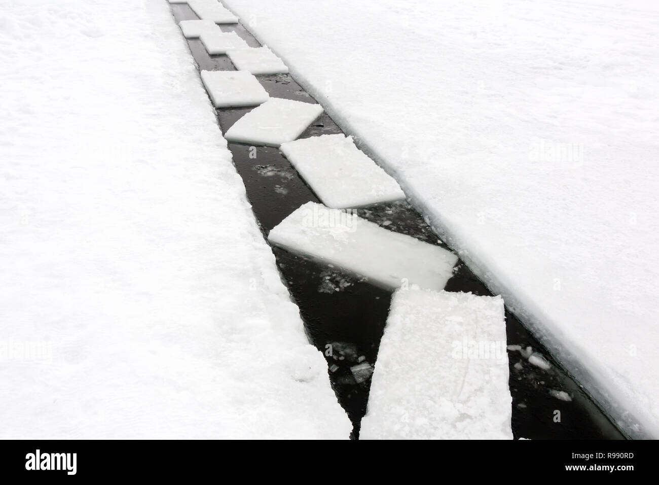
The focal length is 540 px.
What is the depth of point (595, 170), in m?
4.09
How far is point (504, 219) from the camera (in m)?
3.54
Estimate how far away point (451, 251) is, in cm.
338.1
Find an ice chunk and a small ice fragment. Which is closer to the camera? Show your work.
Ice chunk: at (363, 247), depth ~ 329.6 cm
Small ice fragment: at (274, 123), depth ~ 470.5 cm
Depths: 329.6 < 470.5
Closer: ice chunk
